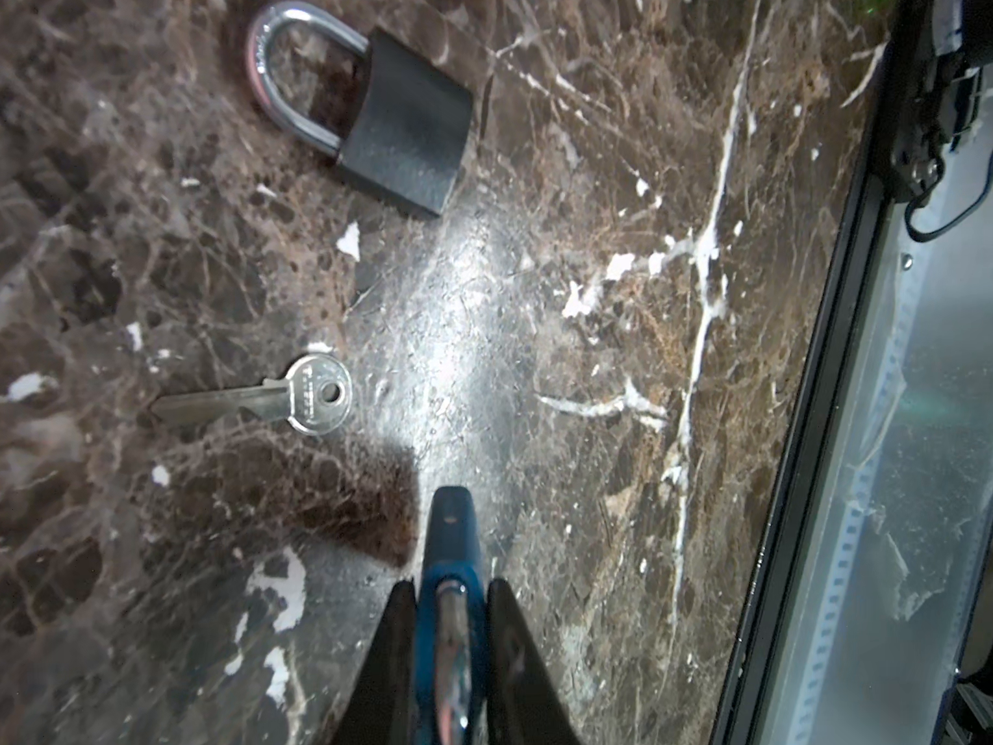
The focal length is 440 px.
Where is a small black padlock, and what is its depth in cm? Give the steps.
Location: (396, 157)
Opposite edges: (323, 152), (398, 41)
Span in the image = √((398 - 323)² + (152 - 41)²) = 134 px
Actual span ≈ 2.9 cm
Depth = focal length × actual span / span in the image = 440 × 2.9 / 134 = 9.5 cm
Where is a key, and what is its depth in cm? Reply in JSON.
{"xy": [310, 397], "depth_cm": 10.9}
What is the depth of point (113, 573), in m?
0.09
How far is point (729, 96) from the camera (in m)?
0.18
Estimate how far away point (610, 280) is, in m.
0.16
